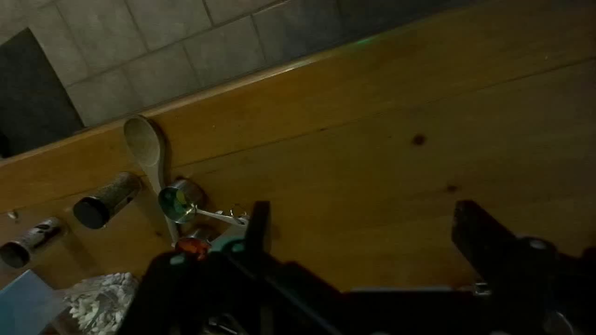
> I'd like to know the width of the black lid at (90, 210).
Approximately 4.7 centimeters
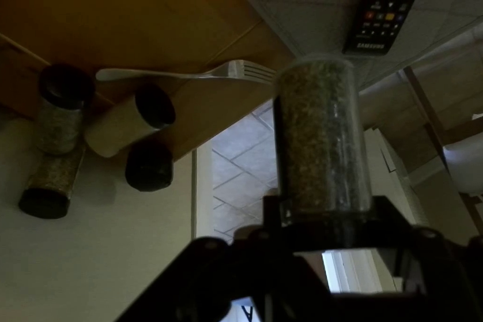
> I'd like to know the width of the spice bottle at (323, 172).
Approximately 3.9 centimeters
